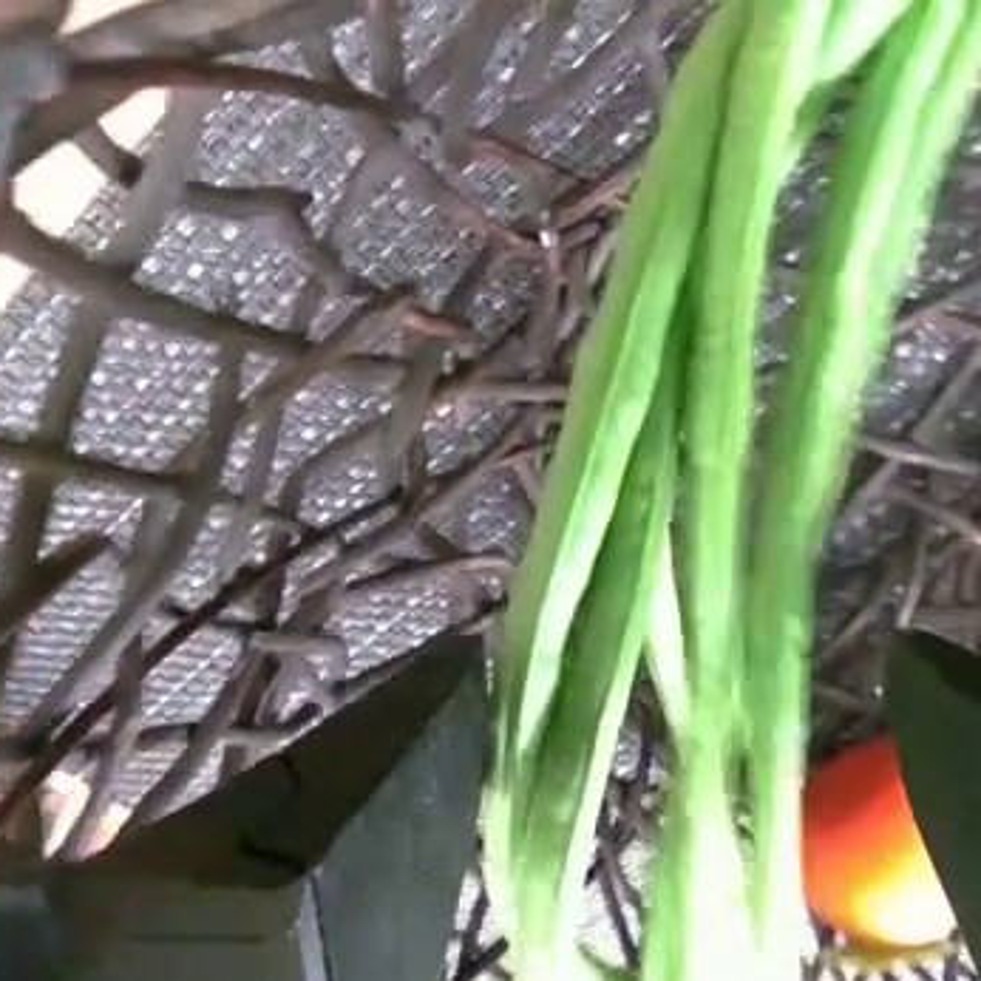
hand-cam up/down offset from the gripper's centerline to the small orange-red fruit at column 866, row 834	Down by 8 centimetres.
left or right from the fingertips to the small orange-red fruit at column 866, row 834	Right.
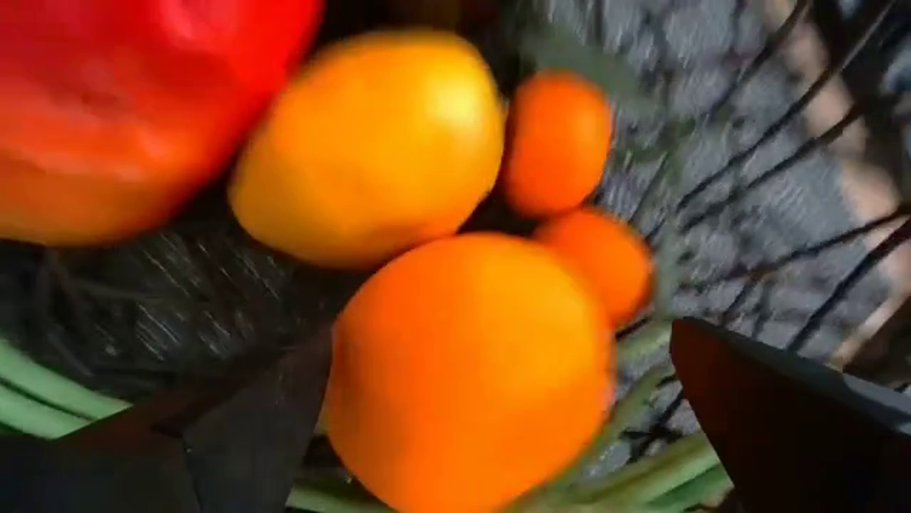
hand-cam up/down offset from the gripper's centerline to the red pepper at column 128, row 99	Up by 5 centimetres.
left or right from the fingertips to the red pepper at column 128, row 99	Left.
